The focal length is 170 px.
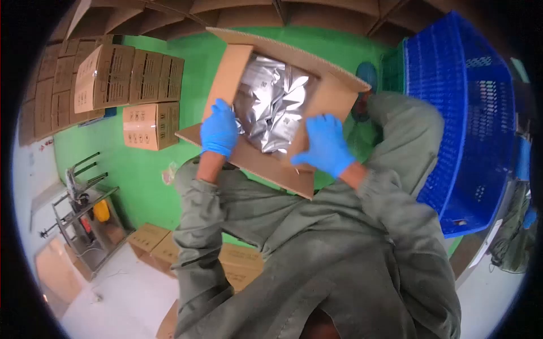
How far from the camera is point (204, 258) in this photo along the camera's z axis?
0.279m

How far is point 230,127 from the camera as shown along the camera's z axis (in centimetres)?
33.6

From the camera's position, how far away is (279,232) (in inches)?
15.89

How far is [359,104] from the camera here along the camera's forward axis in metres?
0.658

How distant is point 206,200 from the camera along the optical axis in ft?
0.984

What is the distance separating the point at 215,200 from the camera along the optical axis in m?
0.314

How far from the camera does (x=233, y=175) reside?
424 mm

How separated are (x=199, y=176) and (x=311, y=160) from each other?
22.9 centimetres

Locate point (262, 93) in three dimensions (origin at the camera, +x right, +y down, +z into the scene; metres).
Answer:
(-0.043, -0.209, 0.425)

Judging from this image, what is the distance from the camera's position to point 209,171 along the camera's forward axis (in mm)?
321

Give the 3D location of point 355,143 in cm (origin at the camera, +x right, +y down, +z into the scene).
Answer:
(35.0, -13.0, 72.3)

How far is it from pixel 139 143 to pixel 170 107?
0.269 meters

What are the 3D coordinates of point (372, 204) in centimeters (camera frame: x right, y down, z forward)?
(17.0, 5.8, 27.8)

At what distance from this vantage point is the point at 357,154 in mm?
728

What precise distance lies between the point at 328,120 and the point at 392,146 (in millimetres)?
158
